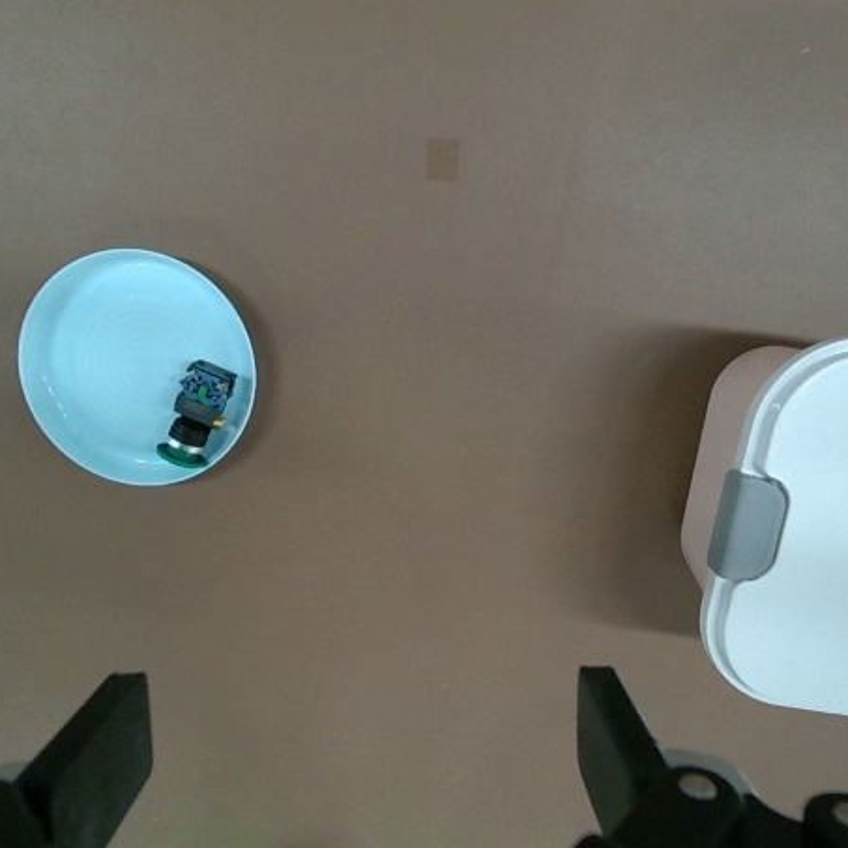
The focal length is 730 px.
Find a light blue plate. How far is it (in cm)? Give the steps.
Location: (115, 328)
Endpoints: (19, 367), (255, 367)
Size in pixels = 255 − 19 = 236 px
True size ≈ 18.0 cm
Depth = focal length × true size / size in pixels = 730 × 18.0 / 236 = 55.7 cm
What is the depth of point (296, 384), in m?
0.567
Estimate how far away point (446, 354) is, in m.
0.558
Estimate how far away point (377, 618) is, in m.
0.613
